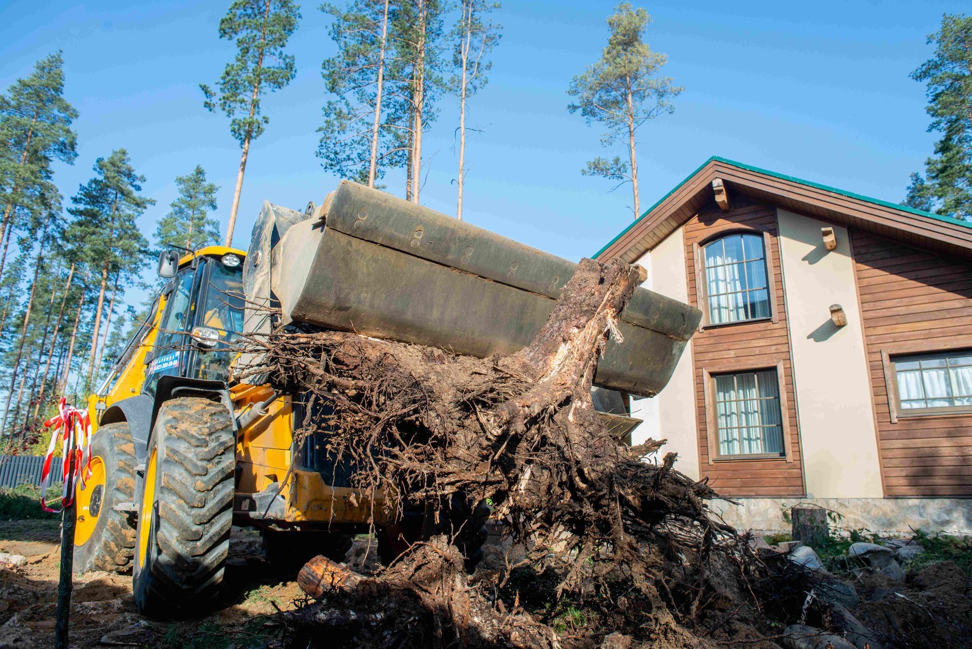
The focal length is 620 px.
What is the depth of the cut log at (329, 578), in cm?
353.1
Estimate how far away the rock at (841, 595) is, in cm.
419.5
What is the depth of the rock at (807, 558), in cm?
633.4
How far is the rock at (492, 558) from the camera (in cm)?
649.2
